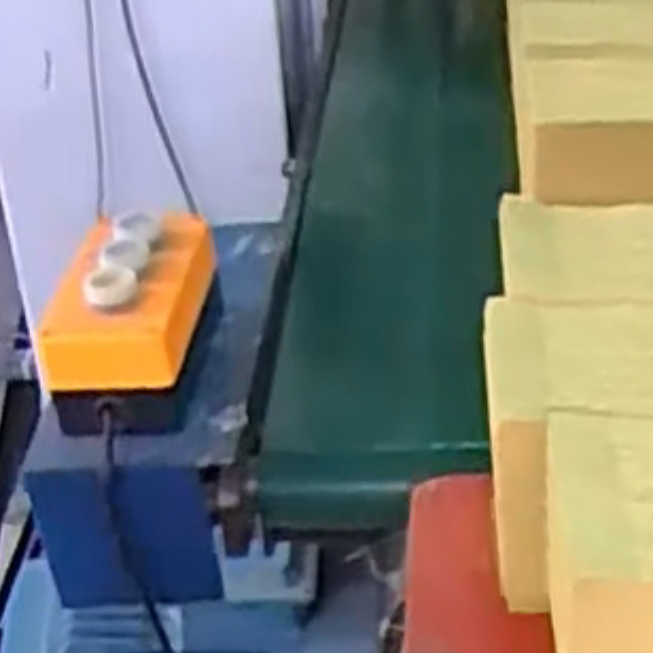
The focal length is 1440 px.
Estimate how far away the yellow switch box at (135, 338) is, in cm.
83.1
